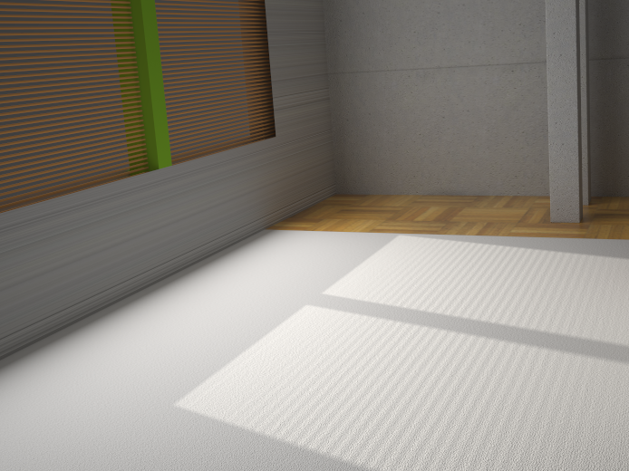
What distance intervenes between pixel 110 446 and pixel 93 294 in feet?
5.27

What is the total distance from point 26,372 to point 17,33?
63.1 inches

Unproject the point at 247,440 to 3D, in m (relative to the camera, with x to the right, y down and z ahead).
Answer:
(-0.23, 0.70, 2.83)

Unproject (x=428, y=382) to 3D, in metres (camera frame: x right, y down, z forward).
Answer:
(0.45, 0.57, 3.16)

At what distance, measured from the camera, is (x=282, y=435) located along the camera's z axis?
2841 millimetres

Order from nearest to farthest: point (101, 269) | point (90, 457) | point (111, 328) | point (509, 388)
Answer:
point (90, 457) < point (509, 388) < point (111, 328) < point (101, 269)

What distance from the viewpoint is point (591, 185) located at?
20.7 feet

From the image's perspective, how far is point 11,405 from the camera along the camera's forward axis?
3289mm

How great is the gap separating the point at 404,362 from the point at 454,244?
1970 mm

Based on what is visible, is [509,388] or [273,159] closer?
[509,388]

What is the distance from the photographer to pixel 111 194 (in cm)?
446

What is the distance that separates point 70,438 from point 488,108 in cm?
460

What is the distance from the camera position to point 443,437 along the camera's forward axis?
2728 mm

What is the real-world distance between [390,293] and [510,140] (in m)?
2.73

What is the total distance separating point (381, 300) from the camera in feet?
13.8

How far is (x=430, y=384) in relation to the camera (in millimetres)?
3140

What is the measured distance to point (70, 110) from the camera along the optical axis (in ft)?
13.9

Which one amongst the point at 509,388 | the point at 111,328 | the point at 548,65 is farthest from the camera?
the point at 548,65

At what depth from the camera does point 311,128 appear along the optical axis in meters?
6.75

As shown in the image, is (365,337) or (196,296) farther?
(196,296)

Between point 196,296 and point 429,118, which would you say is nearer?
point 196,296

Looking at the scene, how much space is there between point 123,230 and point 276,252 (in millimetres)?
1154

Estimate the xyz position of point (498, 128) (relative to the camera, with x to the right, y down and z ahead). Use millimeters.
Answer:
(1525, -887, 6520)
